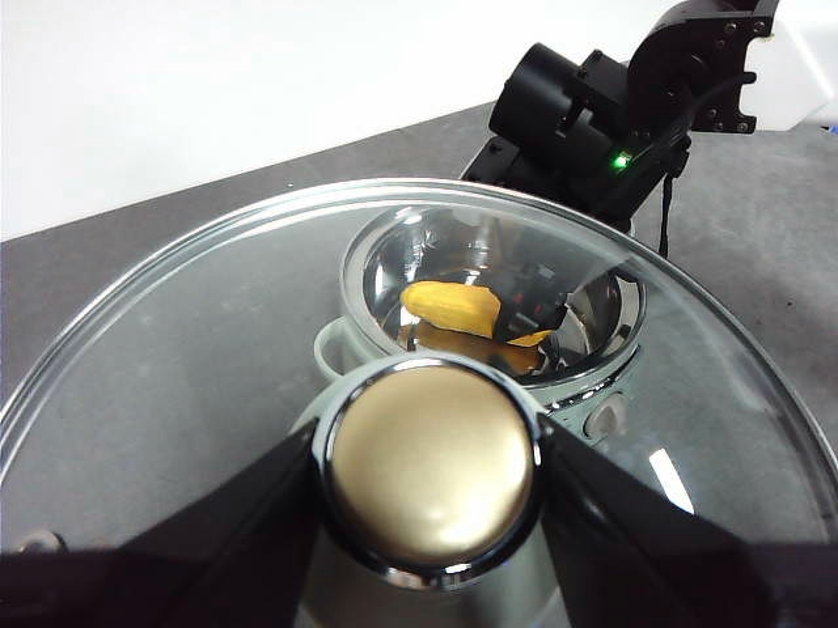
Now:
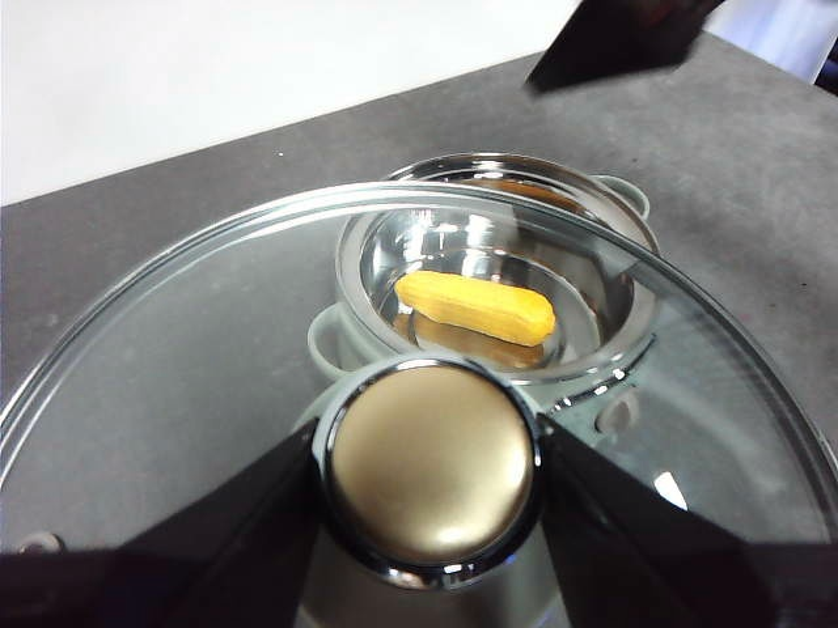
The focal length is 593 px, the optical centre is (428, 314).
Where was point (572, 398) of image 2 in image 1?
[562, 402]
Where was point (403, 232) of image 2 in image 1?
[406, 253]
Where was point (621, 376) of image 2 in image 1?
[607, 382]
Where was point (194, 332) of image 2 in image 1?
[205, 349]
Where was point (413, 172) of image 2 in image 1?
hidden
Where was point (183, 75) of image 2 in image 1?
[200, 112]
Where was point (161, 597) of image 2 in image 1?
on the gripper
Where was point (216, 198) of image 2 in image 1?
hidden
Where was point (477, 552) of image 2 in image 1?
moved
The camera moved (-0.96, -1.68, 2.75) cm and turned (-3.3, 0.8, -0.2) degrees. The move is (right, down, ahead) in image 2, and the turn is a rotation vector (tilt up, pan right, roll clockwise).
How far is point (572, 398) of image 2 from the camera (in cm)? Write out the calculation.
Same point in image 1: (562, 402)
Lens distortion: small
Without the rotation = (562, 402) rotated by (3.3, -0.8, 0.2) degrees = (552, 368)
Parallax in y = 368 − 398 = -30 px
Pixels from centre = 368 − 314 = 54 px
Depth = (focal length × move down − pixels from centre × move ahead) ÷ parallax = (593 × (-1.68) − 54 × 2.75) ÷ (-30) = (-996.24 − 148.5) ÷ (-30) = -1144.74 ÷ (-30) = 38.2 cm
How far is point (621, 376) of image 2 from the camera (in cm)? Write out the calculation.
Same point in image 1: (607, 382)
Lens distortion: small
Without the rotation = (607, 382) rotated by (3.3, -0.8, 0.2) degrees = (597, 348)
Parallax in y = 348 − 376 = -28 px
Pixels from centre = 348 − 314 = 34 px
Depth = (focal length × move down − pixels from centre × move ahead) ÷ parallax = (593 × (-1.68) − 34 × 2.75) ÷ (-28) = (-996.24 − 93.5) ÷ (-28) = -1089.74 ÷ (-28) = 38.9 cm
